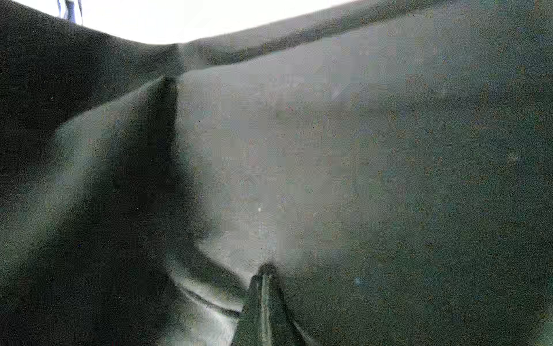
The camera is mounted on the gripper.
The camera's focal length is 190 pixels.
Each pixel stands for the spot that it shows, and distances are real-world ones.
**Question:** So how far is the spot at pixel (420,113) from the spot at pixel (307,266)? A rough figure will do. Spell it out.
**Answer:** Seventy-six millimetres.

**Question:** Which would the camera see as farther away: the spot at pixel (162,28) or the spot at pixel (450,143)?
**Answer:** The spot at pixel (162,28).

**Question:** Depth reading at the spot at pixel (353,151)? A rough figure will do. Spell it out.
**Answer:** Eighty-four millimetres.

**Question:** In this picture, how far from the camera is the spot at pixel (307,266)? A rough figure will do. Spell it out.
**Answer:** Ninety-three millimetres.

**Question:** i need the depth for the spot at pixel (237,296)
A rough figure will do. Spell it out.
**Answer:** One hundred seven millimetres.

**Question:** Distance of the spot at pixel (333,46) from the lens? A rough figure will do. Spell it out.
**Answer:** Eighty-five millimetres.

